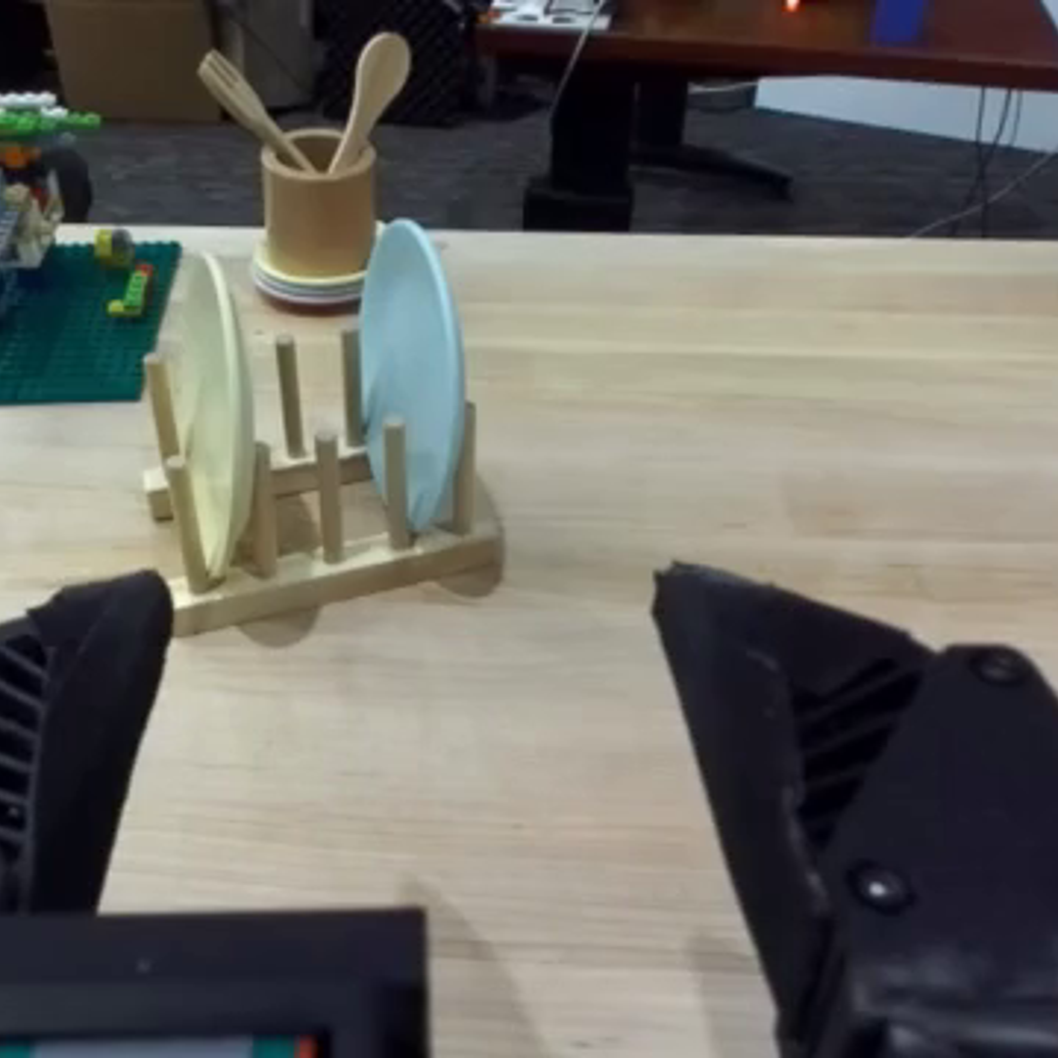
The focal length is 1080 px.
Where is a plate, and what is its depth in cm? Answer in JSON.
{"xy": [409, 318], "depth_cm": 38.6}
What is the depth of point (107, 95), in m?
2.945
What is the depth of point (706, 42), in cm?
123.9
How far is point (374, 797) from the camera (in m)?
0.338
